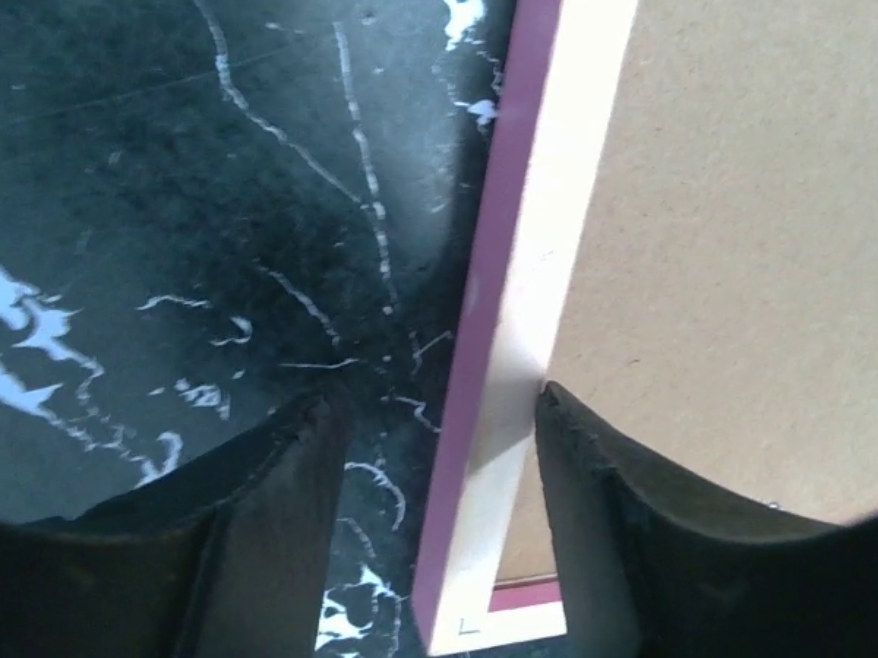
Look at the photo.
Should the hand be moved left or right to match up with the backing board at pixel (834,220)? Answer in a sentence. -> The backing board at pixel (834,220) is positioned to the gripper's right.
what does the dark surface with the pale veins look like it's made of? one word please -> marble
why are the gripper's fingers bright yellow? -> they aren't, they're black
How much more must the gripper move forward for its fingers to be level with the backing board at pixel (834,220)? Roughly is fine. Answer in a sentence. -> Only counting the approach direction, the backing board at pixel (834,220) is forward of the fingertip plane by 5 cm.
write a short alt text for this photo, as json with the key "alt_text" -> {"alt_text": "dark gripper fingers on either side of the edge of a framed brown panel lying on a dark veined surface"}
